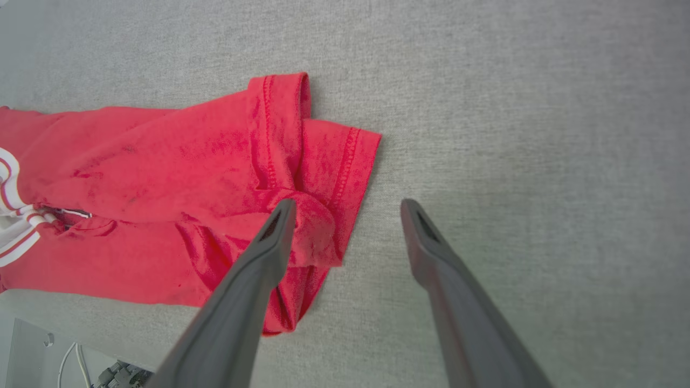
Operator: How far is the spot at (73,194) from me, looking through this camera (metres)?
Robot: 0.200
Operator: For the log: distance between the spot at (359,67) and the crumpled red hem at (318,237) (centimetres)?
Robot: 10.5
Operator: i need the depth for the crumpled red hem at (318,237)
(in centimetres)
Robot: 14.0
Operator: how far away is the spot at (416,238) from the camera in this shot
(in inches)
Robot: 3.4
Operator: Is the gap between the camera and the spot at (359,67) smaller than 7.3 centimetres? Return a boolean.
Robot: False
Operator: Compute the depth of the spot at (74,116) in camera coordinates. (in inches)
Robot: 8.4
